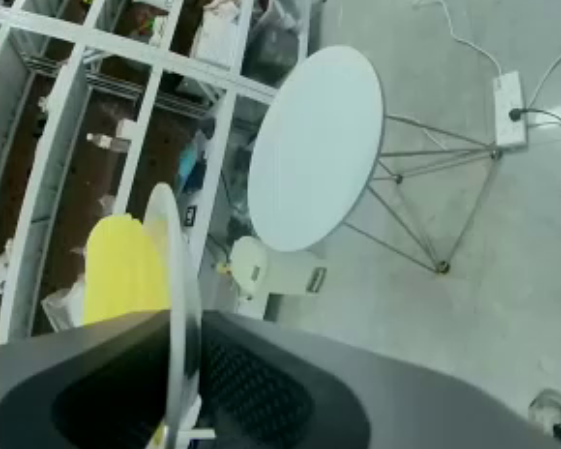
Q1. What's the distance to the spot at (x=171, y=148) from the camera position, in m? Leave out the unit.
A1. 1.93

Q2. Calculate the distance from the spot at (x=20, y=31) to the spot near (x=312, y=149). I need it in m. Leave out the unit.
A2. 1.77

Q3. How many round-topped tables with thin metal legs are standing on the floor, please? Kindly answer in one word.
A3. One

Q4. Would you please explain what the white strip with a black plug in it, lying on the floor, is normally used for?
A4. It is normally used to supply electricity to several devices from one outlet.

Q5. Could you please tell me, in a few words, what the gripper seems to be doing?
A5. Holding a yellow and white object

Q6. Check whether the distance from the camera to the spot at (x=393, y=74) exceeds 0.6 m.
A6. Yes

